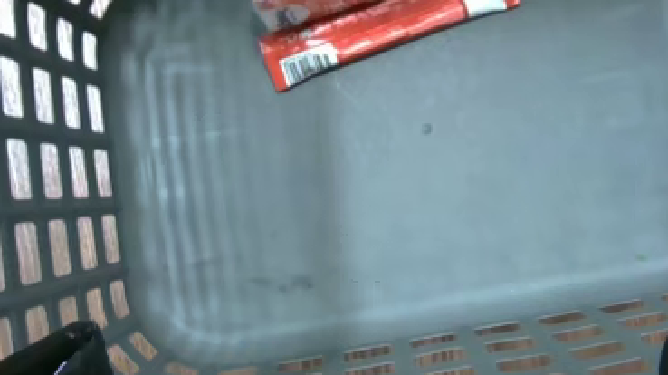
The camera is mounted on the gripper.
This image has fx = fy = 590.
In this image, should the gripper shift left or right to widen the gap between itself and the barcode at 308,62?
right
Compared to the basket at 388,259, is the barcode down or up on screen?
up
